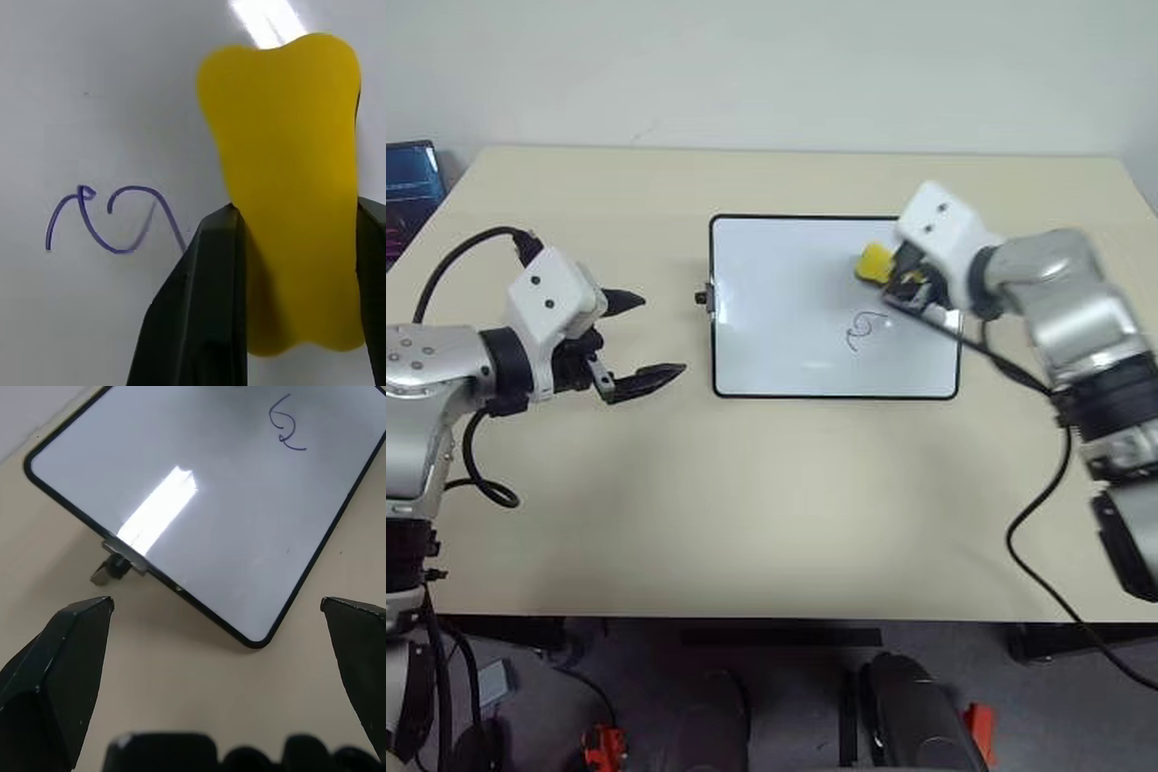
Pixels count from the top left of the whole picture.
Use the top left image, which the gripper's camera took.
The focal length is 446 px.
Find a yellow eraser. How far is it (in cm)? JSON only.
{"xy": [282, 134], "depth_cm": 8.9}
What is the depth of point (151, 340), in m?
0.064
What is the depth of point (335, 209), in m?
0.089
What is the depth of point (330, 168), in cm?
8.9
